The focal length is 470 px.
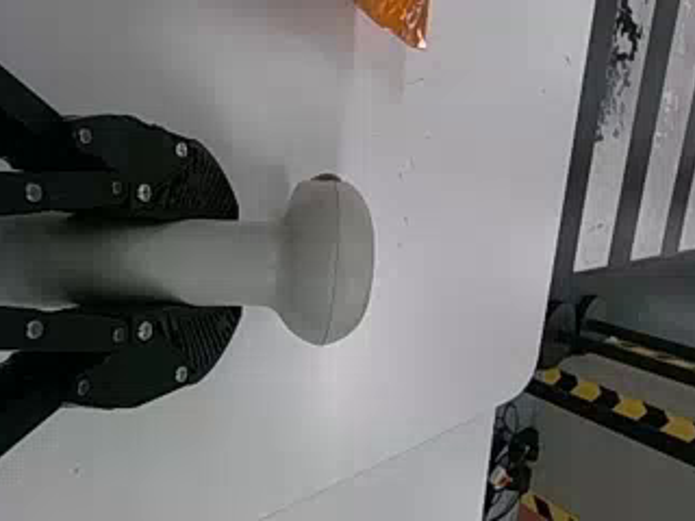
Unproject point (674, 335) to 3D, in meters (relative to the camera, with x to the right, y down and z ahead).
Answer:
(2.680, 0.617, 3.634)

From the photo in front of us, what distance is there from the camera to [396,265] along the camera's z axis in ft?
1.027

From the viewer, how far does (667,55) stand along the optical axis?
2372 millimetres

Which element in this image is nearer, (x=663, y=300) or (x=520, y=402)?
(x=520, y=402)

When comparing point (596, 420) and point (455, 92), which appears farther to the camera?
point (596, 420)

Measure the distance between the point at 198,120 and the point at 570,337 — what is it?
2.188m

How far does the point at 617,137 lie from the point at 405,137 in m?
2.358

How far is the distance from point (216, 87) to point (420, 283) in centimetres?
18.5

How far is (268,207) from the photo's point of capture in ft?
0.803

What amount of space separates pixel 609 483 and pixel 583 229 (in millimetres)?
1134

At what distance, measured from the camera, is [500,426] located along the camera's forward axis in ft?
6.573

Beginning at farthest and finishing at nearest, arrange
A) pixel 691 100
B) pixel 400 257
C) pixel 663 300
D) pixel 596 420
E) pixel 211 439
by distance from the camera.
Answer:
1. pixel 663 300
2. pixel 691 100
3. pixel 596 420
4. pixel 400 257
5. pixel 211 439

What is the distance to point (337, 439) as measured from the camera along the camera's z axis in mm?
312

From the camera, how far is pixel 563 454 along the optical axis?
6.893 ft

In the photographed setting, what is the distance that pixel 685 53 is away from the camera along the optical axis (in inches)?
99.62

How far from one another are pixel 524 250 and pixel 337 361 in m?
0.213

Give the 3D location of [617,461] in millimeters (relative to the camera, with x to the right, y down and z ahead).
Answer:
(1157, 863, 1918)

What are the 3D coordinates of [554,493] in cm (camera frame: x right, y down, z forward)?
(97.6, 110.1, 213.5)

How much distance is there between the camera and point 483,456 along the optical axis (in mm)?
515

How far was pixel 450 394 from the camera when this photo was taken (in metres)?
0.385

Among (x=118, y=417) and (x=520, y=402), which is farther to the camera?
(x=520, y=402)

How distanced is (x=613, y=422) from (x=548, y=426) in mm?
1049

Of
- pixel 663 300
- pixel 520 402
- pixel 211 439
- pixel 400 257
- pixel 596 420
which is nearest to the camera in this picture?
pixel 211 439
